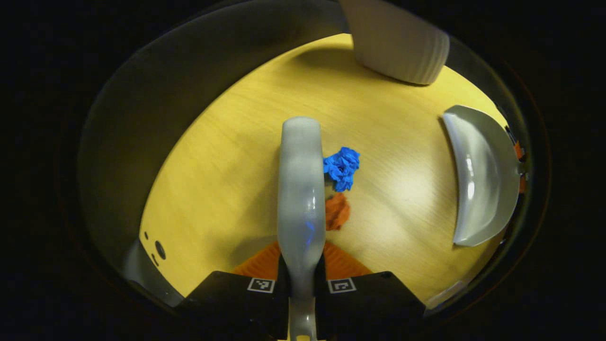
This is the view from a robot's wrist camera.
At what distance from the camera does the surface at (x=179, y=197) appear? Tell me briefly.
19.1 cm or so.

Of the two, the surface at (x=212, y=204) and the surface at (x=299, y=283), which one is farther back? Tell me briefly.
Farther: the surface at (x=212, y=204)

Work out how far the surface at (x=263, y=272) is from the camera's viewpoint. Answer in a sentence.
I'd say 8.0 cm.

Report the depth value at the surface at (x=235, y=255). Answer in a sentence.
I'd say 14.5 cm.

